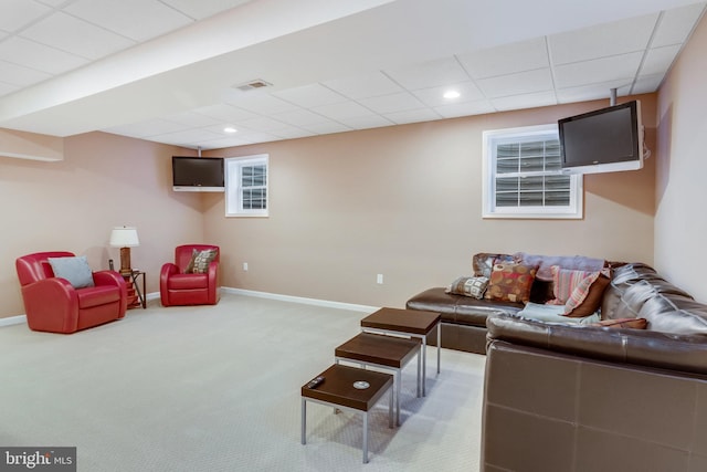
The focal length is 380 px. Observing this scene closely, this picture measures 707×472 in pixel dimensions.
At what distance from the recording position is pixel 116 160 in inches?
226

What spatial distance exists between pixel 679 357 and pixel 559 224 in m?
3.12

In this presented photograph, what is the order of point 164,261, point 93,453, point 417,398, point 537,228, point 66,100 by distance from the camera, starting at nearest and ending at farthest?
point 93,453, point 417,398, point 66,100, point 537,228, point 164,261

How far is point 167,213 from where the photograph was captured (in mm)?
6488

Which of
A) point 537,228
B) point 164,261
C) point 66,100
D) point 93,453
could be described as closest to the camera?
point 93,453

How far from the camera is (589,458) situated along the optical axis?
147 cm

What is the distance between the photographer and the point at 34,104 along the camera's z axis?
371cm

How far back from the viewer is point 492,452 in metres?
1.64

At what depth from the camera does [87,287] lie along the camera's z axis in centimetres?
470

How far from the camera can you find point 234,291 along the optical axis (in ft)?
22.1

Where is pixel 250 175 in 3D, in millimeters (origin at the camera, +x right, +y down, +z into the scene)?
(-1864, -1096, 6824)

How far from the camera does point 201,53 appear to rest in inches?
102

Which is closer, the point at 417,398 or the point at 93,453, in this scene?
the point at 93,453

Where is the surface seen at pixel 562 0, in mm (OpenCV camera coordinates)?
(1002, -1126, 1810)

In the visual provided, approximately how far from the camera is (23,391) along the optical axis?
2842 millimetres

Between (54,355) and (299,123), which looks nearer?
(54,355)

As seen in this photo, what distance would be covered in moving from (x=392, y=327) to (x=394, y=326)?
2cm

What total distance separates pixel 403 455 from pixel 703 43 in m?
3.09

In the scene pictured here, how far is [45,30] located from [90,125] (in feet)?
6.03

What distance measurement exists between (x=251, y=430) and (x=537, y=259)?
3.31m

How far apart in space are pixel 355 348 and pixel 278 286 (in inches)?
155

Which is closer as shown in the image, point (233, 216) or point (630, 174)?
point (630, 174)

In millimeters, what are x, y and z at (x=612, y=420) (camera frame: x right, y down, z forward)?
(985, 702, 1438)
